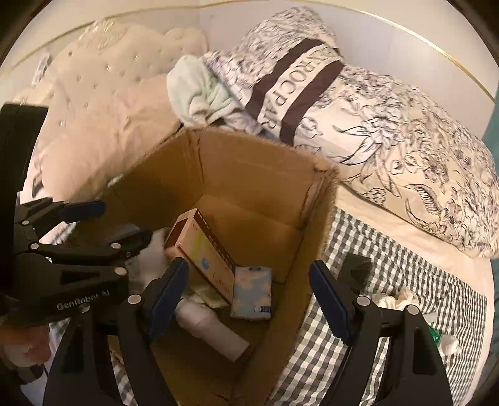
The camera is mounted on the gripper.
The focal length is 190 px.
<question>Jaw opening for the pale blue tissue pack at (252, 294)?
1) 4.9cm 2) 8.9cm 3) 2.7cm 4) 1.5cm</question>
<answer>1</answer>
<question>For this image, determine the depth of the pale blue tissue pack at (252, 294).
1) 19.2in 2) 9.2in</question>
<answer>2</answer>
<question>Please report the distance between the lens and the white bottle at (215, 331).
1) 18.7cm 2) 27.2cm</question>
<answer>1</answer>
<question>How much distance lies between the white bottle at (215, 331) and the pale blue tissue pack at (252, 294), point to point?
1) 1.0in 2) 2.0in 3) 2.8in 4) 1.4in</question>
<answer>3</answer>
